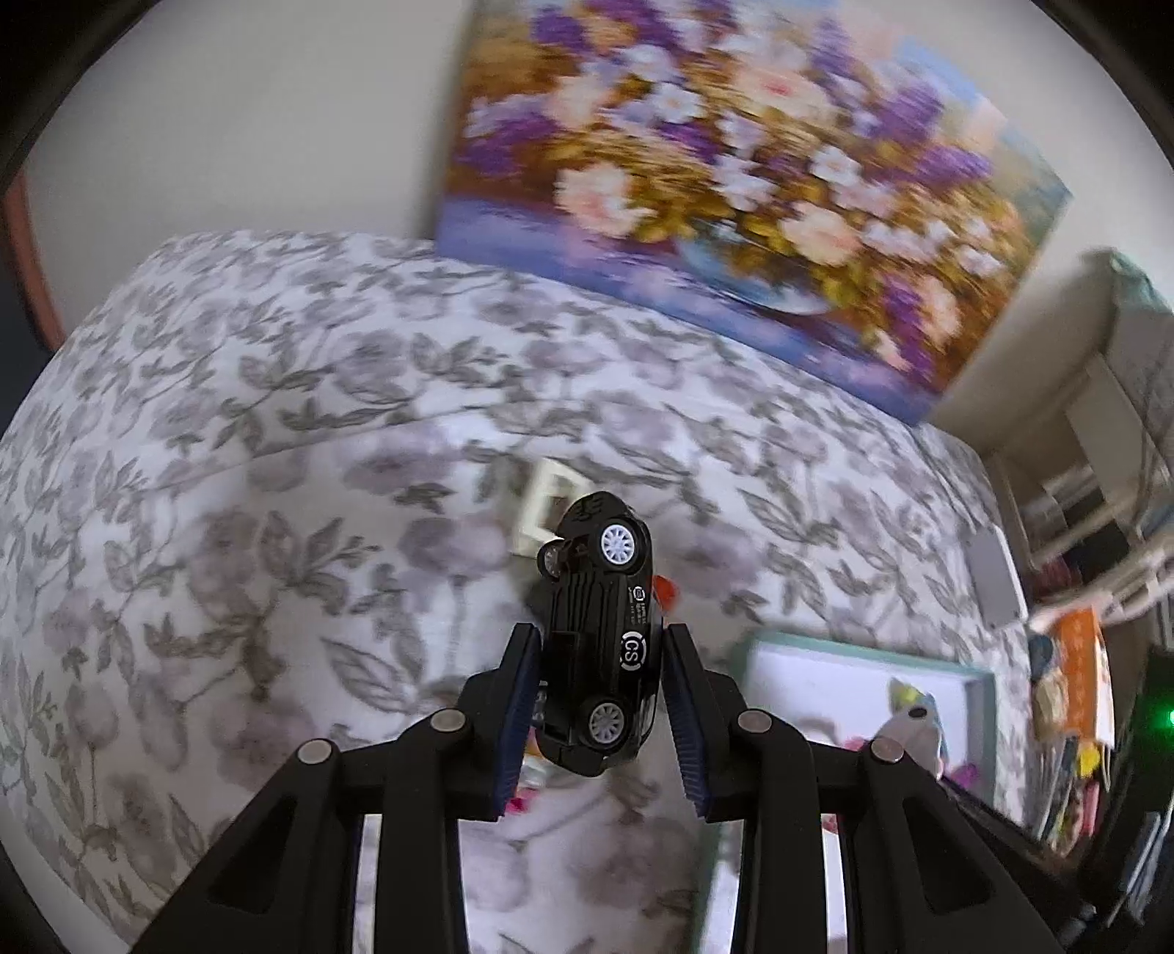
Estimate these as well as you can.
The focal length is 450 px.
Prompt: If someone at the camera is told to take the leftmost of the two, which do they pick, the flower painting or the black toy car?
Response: The black toy car.

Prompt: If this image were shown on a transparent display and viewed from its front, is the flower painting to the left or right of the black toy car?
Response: Right.

